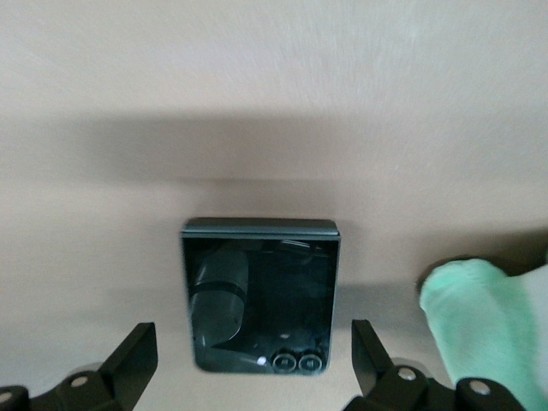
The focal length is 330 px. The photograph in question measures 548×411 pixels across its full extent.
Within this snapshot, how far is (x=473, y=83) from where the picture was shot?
135 mm

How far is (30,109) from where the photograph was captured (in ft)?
0.468

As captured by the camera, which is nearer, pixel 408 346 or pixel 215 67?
pixel 215 67

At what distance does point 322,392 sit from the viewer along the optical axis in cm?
19.3

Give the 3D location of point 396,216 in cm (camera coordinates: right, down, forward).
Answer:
(5.7, 0.4, 15.5)

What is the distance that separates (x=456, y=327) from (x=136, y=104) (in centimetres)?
16.4

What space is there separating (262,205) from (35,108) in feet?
0.353

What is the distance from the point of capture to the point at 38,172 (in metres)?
0.152

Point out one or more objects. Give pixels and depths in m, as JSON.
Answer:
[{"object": "black glossy phone", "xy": [260, 295], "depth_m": 0.158}]

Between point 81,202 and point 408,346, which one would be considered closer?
point 81,202

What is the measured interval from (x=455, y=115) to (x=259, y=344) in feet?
0.460

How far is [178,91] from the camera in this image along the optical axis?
13.9 cm

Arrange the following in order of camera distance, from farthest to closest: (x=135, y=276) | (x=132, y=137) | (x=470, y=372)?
1. (x=135, y=276)
2. (x=132, y=137)
3. (x=470, y=372)

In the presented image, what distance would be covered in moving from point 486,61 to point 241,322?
0.516ft

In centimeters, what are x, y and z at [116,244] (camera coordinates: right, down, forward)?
(-7.9, 1.9, 16.4)

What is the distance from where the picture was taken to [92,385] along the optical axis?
10.2 cm

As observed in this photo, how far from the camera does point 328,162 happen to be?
14.8 cm

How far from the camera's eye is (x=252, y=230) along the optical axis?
0.149m
